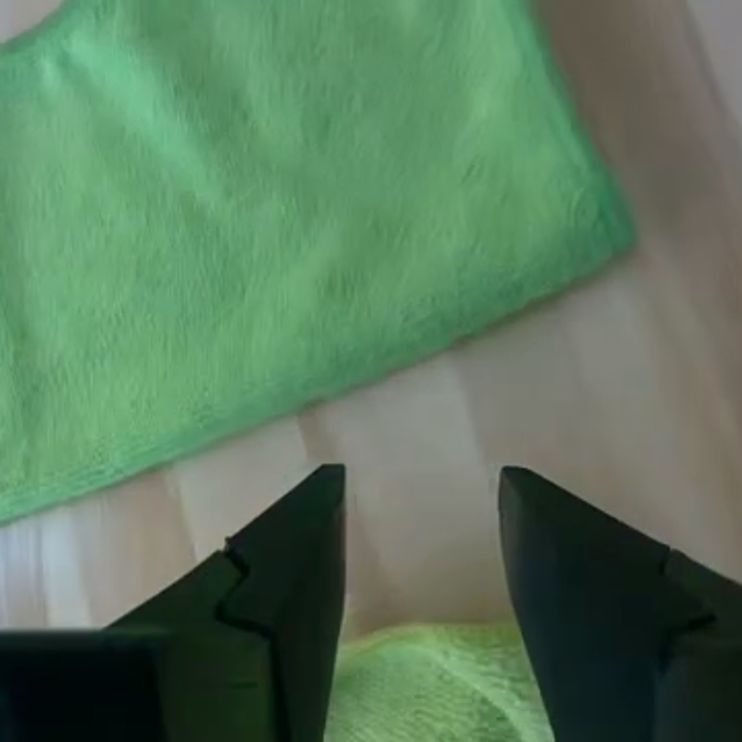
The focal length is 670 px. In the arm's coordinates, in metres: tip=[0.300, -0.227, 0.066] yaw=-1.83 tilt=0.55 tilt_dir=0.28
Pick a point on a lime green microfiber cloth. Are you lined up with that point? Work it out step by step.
Lime green microfiber cloth: at (431, 681)
Where the gripper would land: (476, 480)
Offset right in the picture ≈ -0.008 m
Offset up in the picture ≈ -0.043 m
Picture right, in the arm's axes = (cos(yaw), sin(yaw)) = (cos(-1.83), sin(-1.83)) = (-0.256, -0.967)
Picture up, in the arm's axes = (-sin(yaw), cos(yaw)) = (0.967, -0.256)
Move = offset right · picture right + offset up · picture up = -0.008 · (-0.256, -0.967) + (-0.043) · (0.967, -0.256) = (-0.040, 0.019) m
Goal = tip + move = (0.300, -0.227) + (-0.040, 0.019) = (0.260, -0.208) m
Distance to move = √((-0.040)² + 0.019²) = 0.044 m
Lined up (within 0.02 m)? 0.044 ≥ 0.02, so no
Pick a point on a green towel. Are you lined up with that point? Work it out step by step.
Green towel: at (221, 196)
Where the gripper would land: (476, 480)
Offset right in the picture ≈ -0.072 m
Offset up in the picture ≈ 0.082 m
Picture right, in the arm's axes = (cos(yaw), sin(yaw)) = (cos(-1.83), sin(-1.83)) = (-0.256, -0.967)
Picture up, in the arm's axes = (-sin(yaw), cos(yaw)) = (0.967, -0.256)
Move = offset right · picture right + offset up · picture up = -0.072 · (-0.256, -0.967) + 0.082 · (0.967, -0.256) = (0.098, 0.049) m
Goal = tip + move = (0.300, -0.227) + (0.098, 0.049) = (0.398, -0.178) m
Distance to move = √(0.098² + 0.049²) = 0.110 m
Lined up (within 0.02 m)? 0.110 ≥ 0.02, so no
